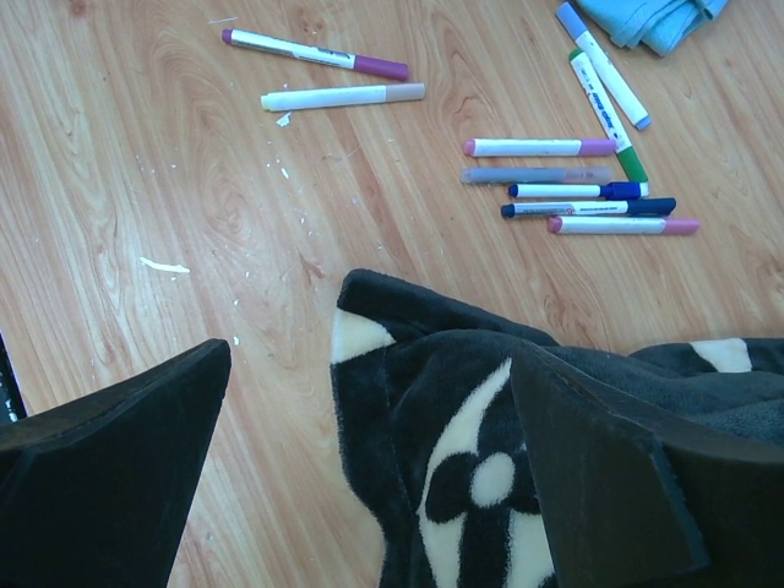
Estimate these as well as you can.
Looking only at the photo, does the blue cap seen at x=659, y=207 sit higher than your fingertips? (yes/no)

Yes

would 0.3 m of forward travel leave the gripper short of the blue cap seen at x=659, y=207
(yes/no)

No

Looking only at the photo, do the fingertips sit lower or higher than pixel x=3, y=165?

Lower

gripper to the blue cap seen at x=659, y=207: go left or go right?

Right

